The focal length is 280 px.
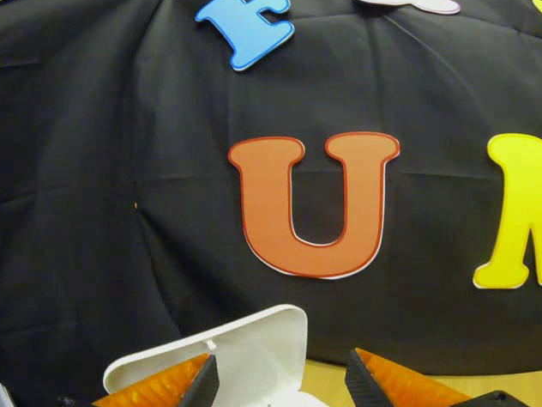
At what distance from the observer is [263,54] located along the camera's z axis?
0.456m

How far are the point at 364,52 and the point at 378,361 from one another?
19.08 inches

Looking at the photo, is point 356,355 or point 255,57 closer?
point 356,355

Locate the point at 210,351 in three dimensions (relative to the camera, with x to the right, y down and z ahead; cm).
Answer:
(-4.5, 11.6, 16.3)

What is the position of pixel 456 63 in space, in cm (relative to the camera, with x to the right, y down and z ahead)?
(28.8, -27.6, 31.5)

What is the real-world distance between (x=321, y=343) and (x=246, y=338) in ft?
1.272

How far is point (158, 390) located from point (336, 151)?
1.353ft

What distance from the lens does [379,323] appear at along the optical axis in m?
0.420

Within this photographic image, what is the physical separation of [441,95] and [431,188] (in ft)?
0.565

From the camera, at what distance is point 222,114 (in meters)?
0.502

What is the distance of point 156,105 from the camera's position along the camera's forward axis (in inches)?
22.47

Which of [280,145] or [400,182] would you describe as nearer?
[400,182]

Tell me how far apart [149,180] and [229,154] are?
0.220 m

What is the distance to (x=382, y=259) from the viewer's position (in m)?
0.404

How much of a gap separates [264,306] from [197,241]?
202mm

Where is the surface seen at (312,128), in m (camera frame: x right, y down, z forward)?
(0.066, -0.142, 0.434)

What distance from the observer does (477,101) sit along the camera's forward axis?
1.020 feet

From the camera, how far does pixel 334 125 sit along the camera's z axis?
419mm

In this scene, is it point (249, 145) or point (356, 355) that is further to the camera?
point (249, 145)

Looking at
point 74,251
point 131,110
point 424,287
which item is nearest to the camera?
point 424,287

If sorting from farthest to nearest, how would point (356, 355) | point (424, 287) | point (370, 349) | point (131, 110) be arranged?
point (131, 110)
point (370, 349)
point (424, 287)
point (356, 355)

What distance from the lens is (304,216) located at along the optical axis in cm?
45.2

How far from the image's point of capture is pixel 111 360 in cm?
52.3
